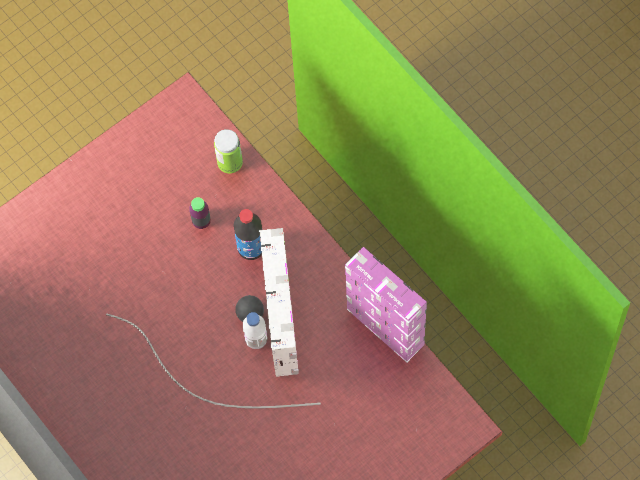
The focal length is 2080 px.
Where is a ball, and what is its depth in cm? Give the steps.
Location: (248, 307)
Edge pixels: (235, 310), (262, 303)
Size in pixels = sqrt((262 - 235)^2 + (310 - 303)^2) = 28 px
Real size: about 6.5 cm
Depth = focal length * real size / size in pixels = 2080 * 6.5 / 28 = 482.9 cm
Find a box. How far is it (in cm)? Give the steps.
Location: (279, 302)
Edge pixels: (271, 229), (286, 374)
Size in pixels = sqrt((286 - 271)^2 + (374 - 229)^2) = 146 px
Real size: about 33.8 cm
Depth = focal length * real size / size in pixels = 2080 * 33.8 / 146 = 481.5 cm
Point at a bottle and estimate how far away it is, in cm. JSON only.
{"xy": [199, 213], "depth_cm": 489.4}
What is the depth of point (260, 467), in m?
4.746
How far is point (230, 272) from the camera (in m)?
4.926
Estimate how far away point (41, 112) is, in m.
5.968
